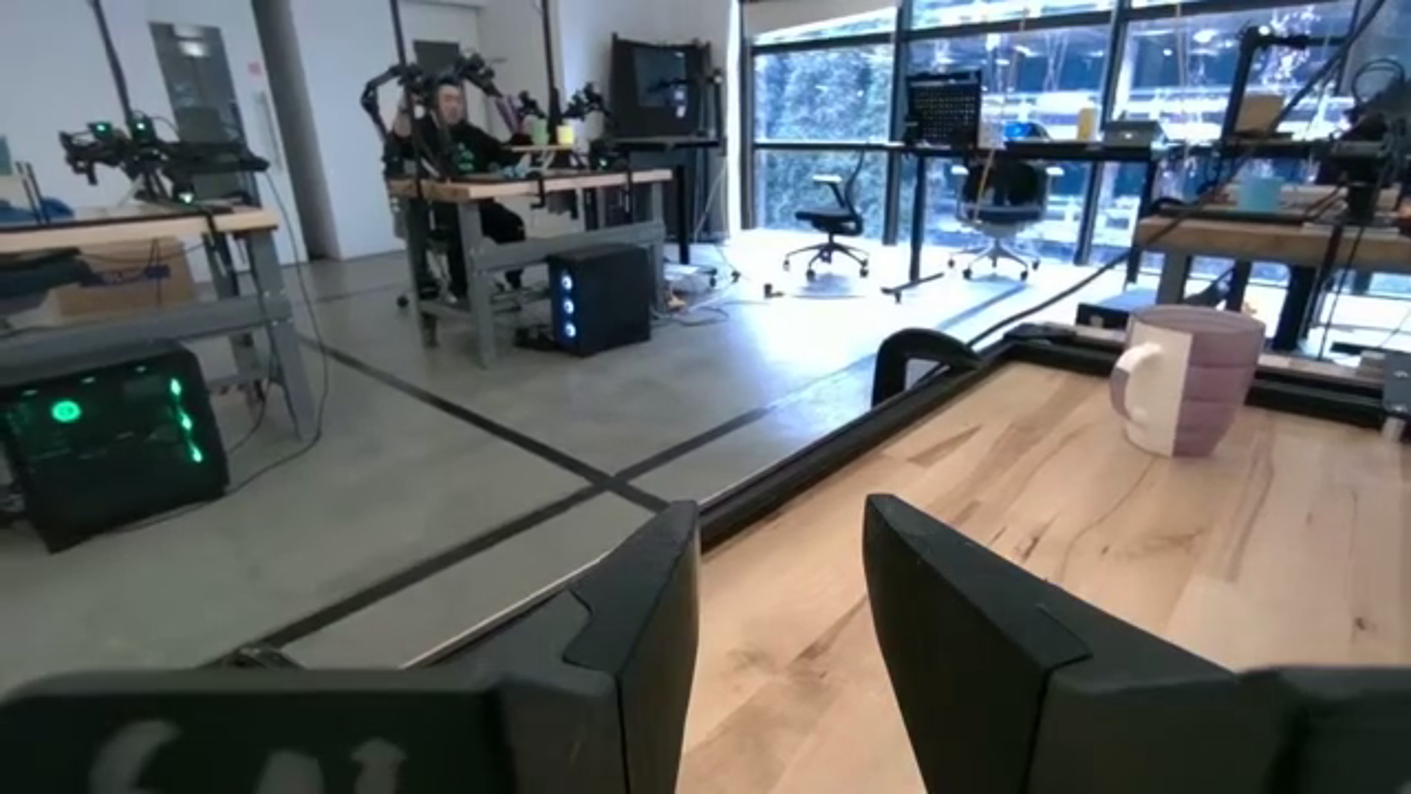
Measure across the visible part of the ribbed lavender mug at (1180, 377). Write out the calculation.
Real size ≈ 9.2 cm
Endpoints: (1122, 358), (1243, 398)
Size in pixels = √((1243 − 1122)² + (398 − 358)²) = 127 px
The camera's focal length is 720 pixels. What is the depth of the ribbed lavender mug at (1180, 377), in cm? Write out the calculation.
Depth = focal length × real size ÷ size in pixels = 720 × 9.2 ÷ 127 = 52.2 cm
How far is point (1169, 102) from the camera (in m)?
3.753
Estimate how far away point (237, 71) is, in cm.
457.2
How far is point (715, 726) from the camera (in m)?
0.313
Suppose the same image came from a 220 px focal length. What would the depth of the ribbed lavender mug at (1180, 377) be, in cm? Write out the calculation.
Depth = focal length × real size ÷ size in pixels = 220 × 9.2 ÷ 127 = 15.9 cm
